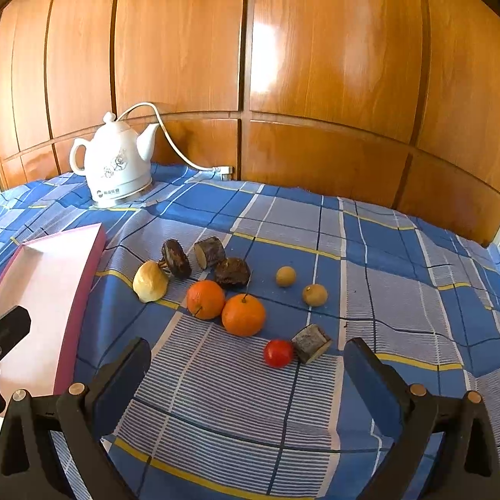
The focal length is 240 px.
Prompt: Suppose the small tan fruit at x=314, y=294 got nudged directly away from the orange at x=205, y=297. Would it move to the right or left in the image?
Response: Right

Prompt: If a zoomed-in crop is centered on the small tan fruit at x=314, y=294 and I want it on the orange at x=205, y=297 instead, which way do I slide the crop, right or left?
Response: Left

